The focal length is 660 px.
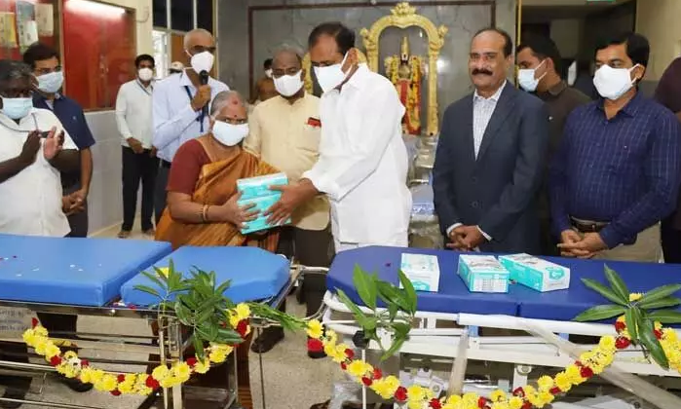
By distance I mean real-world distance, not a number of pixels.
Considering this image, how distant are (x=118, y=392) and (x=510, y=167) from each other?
1880 mm

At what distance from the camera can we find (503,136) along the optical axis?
296cm

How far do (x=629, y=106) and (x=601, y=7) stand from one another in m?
12.4

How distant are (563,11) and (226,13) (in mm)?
7901

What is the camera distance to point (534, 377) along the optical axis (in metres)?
3.02

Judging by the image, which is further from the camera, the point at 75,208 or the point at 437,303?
the point at 75,208

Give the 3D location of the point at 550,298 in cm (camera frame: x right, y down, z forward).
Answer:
(64, 28, 203)

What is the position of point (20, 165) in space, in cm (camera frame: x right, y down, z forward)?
(-147, -18, 298)

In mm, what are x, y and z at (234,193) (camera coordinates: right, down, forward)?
(-494, -53, 3038)

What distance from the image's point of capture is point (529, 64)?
373 cm

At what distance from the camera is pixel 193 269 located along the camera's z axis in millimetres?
2268

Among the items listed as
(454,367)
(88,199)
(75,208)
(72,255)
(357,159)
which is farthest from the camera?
(88,199)

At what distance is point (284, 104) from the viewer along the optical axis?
12.8 feet

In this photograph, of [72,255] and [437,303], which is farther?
[72,255]

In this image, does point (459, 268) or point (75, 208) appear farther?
point (75, 208)

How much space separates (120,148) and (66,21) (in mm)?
1576

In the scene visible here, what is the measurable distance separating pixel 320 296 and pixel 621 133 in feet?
6.21

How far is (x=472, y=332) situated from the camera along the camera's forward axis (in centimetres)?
204

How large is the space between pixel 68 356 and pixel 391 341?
3.69 ft

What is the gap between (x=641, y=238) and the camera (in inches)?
126

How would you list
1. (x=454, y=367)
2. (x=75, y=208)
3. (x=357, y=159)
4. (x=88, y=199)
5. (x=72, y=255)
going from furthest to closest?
(x=88, y=199) → (x=75, y=208) → (x=357, y=159) → (x=72, y=255) → (x=454, y=367)

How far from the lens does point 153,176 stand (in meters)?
6.71

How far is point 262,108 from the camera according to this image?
156 inches
